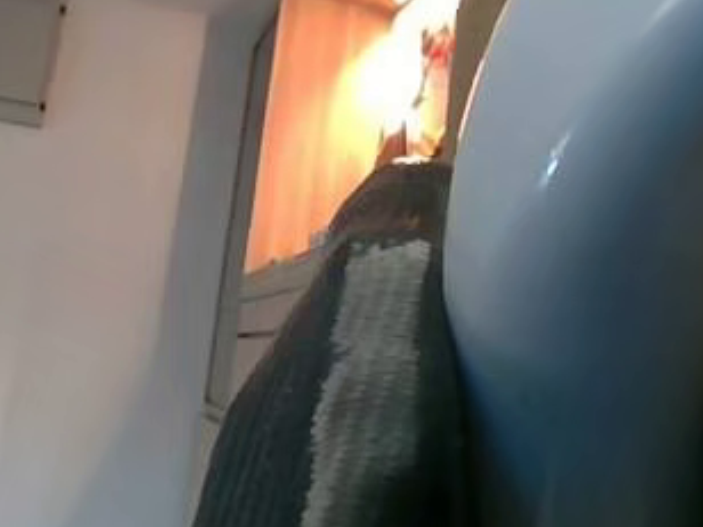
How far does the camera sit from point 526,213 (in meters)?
0.058

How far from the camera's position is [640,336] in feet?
0.193

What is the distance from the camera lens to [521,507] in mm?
67

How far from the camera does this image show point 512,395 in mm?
63

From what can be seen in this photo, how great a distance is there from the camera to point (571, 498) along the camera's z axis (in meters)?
0.066

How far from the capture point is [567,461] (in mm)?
64

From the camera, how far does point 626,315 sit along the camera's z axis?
0.058 meters

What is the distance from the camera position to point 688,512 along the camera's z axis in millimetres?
67

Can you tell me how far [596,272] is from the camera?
5.7cm
